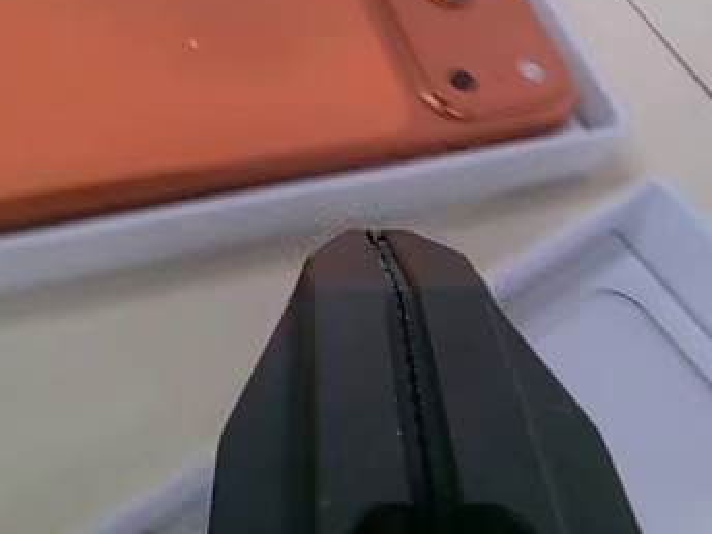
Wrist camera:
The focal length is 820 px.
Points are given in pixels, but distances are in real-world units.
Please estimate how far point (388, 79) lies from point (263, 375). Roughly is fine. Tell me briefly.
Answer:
As the crow flies, point (388, 79) to point (263, 375) is 16 centimetres.
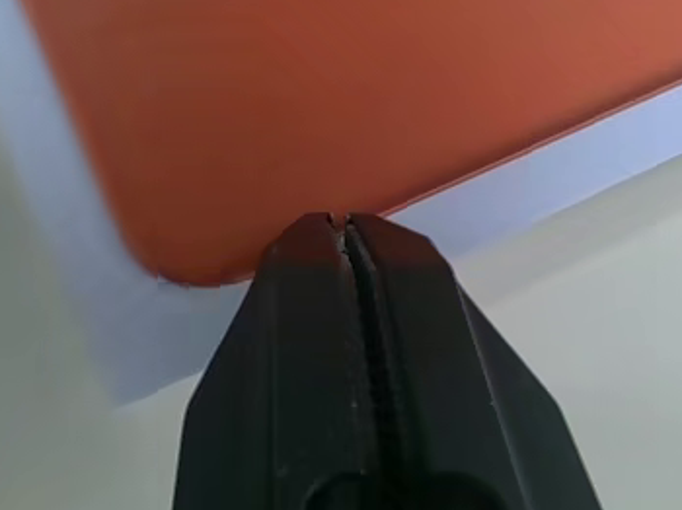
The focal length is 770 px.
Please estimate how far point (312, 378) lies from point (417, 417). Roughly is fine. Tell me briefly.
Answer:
As the crow flies, point (312, 378) to point (417, 417) is 1 centimetre.
